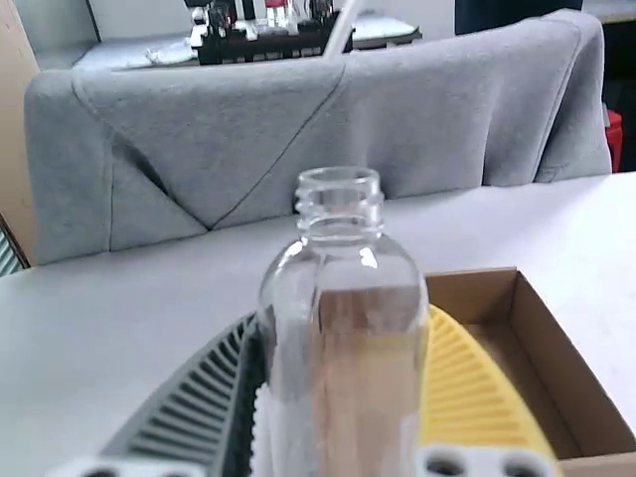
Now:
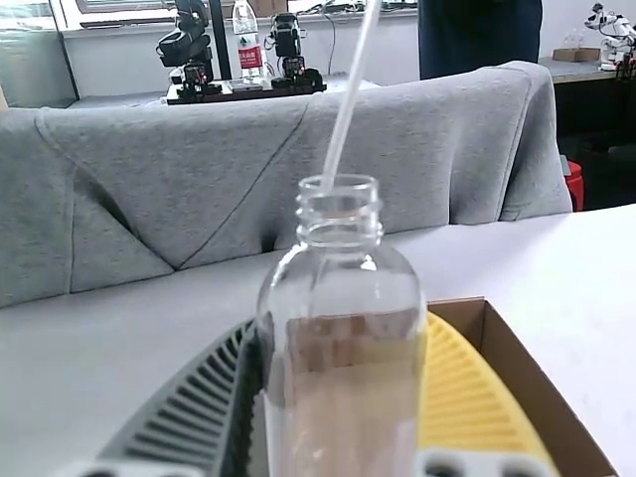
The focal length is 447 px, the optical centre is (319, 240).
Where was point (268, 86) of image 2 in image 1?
[295, 31]
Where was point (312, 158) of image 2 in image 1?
[347, 122]
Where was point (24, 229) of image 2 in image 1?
[65, 190]
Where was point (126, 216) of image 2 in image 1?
[162, 178]
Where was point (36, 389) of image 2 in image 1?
[83, 341]
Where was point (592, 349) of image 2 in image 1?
[622, 319]
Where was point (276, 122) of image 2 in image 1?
[312, 87]
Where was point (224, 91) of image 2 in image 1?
[249, 37]
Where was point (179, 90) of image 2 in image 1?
[203, 36]
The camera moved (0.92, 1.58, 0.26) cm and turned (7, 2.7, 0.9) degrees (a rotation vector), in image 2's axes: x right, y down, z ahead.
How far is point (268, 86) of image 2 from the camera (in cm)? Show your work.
Match in image 1: (295, 31)
Lens distortion: small
Without the rotation = (295, 31) rotated by (-7, -2.7, -0.9) degrees = (273, 94)
Parallax in y = 94 − 86 = 8 px, too small to triangulate
Depth by eye ≈ 109.2 cm
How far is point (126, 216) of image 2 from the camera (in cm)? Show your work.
Match in image 1: (162, 178)
Lens distortion: small
Without the rotation = (162, 178) rotated by (-7, -2.7, -0.9) degrees = (139, 235)
Parallax in y = 235 − 216 = 19 px
Pixels from centre = 235 − 240 = -5 px
Depth = (focal length × move down − pixels from centre × move ahead) / parallax = (447 × 1.58 − (-5) × 0.26) / 19 = (706.26 − (-1.3)) / 19 = 707.56 / 19 = 37.2 cm
